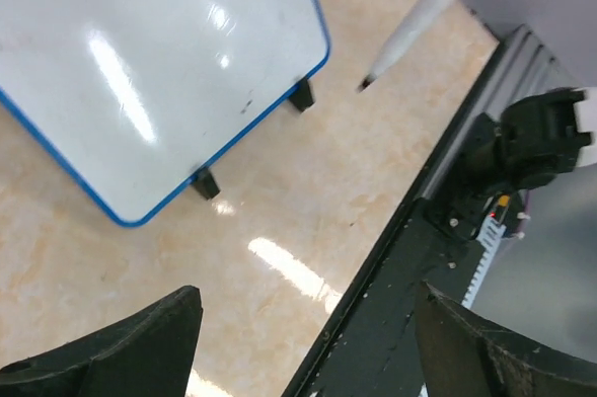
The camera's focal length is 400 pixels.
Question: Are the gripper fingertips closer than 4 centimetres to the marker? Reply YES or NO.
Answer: NO

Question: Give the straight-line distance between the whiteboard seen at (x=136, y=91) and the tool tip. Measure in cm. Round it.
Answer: 25 centimetres

